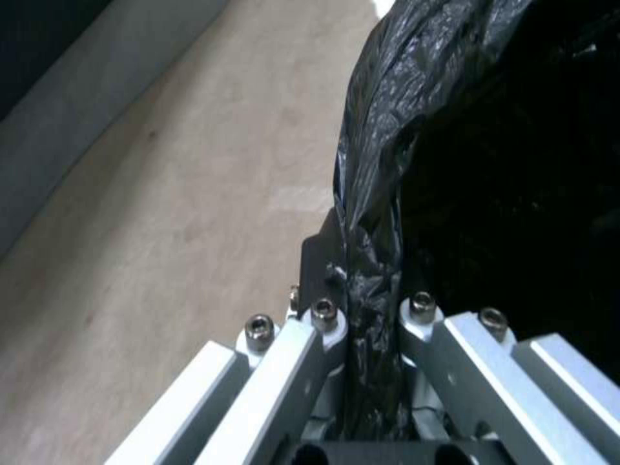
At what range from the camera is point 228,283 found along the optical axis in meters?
0.516

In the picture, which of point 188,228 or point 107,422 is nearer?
point 107,422

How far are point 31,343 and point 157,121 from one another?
412 mm

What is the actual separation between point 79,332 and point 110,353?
0.077 m

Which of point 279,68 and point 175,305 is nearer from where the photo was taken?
point 175,305

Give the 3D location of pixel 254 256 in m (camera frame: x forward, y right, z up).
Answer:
(0.532, -0.091, -0.022)

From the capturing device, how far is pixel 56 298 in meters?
0.562

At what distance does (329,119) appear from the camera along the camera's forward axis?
0.654 m

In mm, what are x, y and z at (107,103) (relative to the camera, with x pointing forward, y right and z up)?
(722, -462, 234)

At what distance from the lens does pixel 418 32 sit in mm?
120

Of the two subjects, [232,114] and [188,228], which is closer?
[188,228]

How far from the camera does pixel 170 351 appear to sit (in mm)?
480

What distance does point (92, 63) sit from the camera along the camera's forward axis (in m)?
0.670

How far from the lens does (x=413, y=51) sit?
0.120 metres

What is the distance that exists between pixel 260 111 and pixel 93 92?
0.368 meters

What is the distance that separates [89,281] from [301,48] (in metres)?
0.594

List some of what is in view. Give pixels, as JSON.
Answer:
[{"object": "trash bin", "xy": [491, 161]}]

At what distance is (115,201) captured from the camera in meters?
0.643
